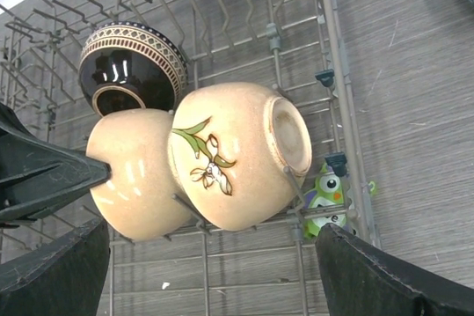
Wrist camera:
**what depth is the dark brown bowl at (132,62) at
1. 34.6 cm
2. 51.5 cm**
1. 34.6 cm

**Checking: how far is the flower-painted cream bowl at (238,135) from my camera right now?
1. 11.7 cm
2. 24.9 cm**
2. 24.9 cm

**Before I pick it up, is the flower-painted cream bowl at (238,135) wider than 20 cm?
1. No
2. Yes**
1. No

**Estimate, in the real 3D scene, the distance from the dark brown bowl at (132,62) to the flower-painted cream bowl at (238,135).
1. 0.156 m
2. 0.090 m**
1. 0.156 m

